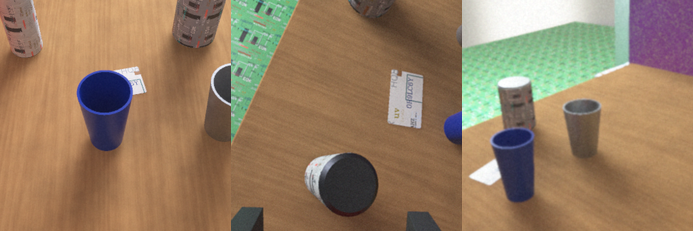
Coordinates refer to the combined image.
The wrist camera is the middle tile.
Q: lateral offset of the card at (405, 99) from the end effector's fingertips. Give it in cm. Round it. Seen from the wrist camera, the card at (405, 99) is offset from the fingertips by 10 cm to the right.
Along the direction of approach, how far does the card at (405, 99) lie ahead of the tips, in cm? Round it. Measured along the approach axis, the fingertips are short of the card at (405, 99) by 28 cm.
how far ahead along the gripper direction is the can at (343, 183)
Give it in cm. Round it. The remaining forward travel before the fingers are even with the can at (343, 183) is 9 cm.
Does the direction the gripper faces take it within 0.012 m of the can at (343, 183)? no
